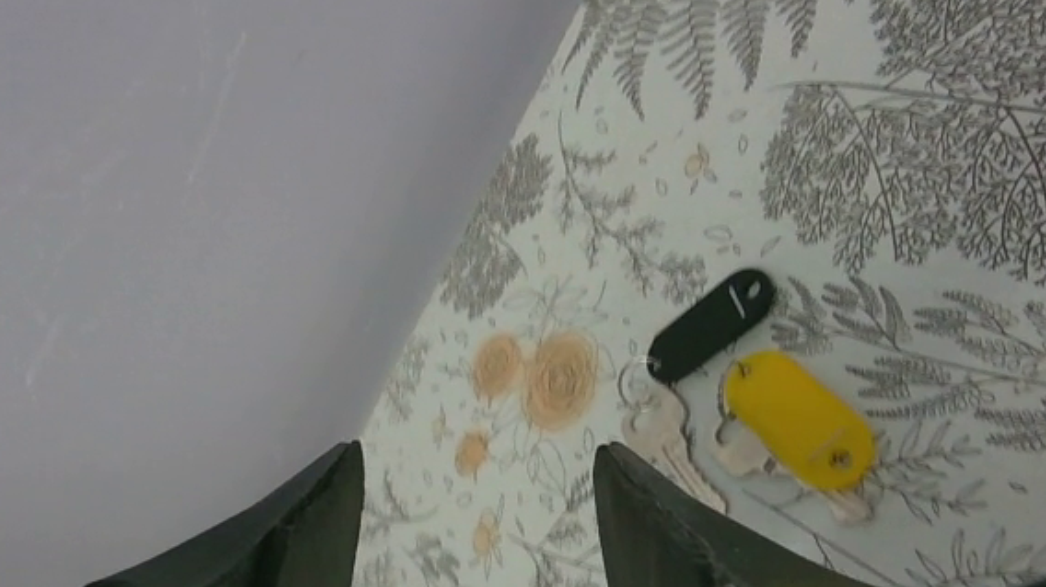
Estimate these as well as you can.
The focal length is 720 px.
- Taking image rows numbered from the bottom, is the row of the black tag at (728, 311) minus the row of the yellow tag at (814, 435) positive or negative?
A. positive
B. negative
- A
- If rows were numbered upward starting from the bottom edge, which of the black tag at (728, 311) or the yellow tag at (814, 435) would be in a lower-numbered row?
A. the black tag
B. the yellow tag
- B
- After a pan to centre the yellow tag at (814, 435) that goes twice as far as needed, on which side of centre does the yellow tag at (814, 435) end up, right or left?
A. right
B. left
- B
